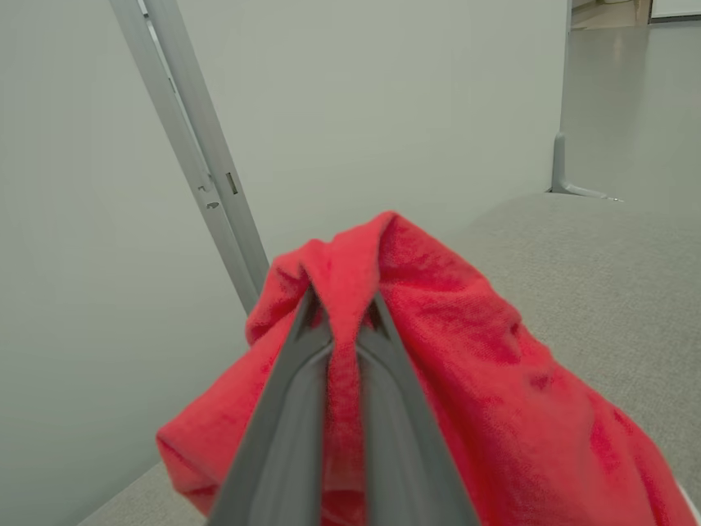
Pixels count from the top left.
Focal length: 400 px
Pixel (38, 323) lies at roughly 374 mm from the camera.
Of pixel (72, 489) and pixel (121, 165), the lower depth value goes to pixel (121, 165).
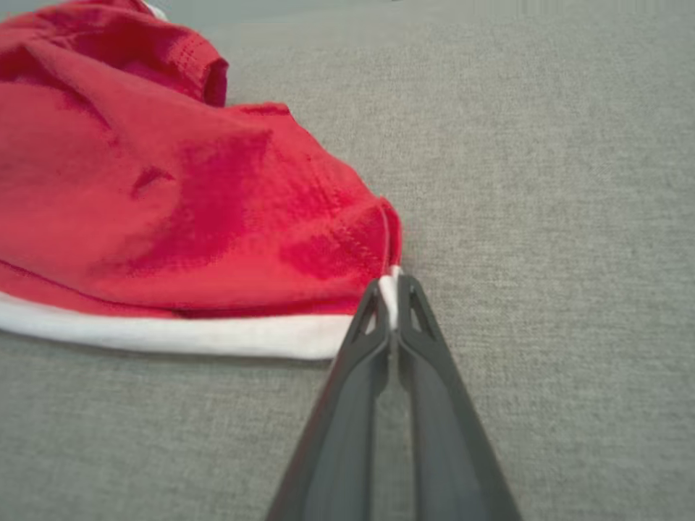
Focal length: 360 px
The garment at pixel (133, 188) lies at roughly 129 mm from the camera.
Of pixel (548, 412) and pixel (148, 85), the lower depth value goes to pixel (548, 412).
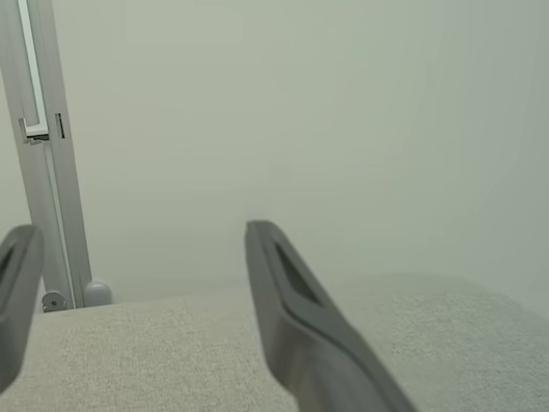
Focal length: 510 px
Pixel (160, 32) lies at roughly 650 mm from the camera.
Of pixel (184, 321) and pixel (110, 365), the lower depth value goes to pixel (110, 365).
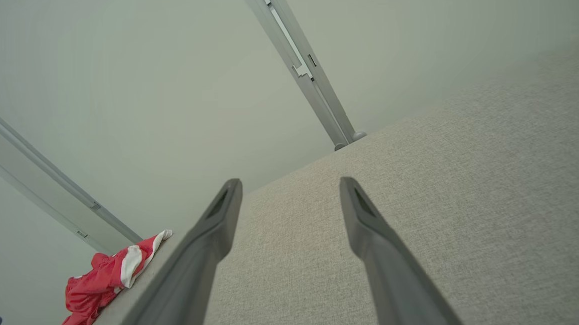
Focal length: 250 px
Pixel (340, 57) lies at roughly 642 mm from the camera.
Of pixel (283, 215) and the garment at pixel (102, 284), the lower depth value goes to pixel (283, 215).
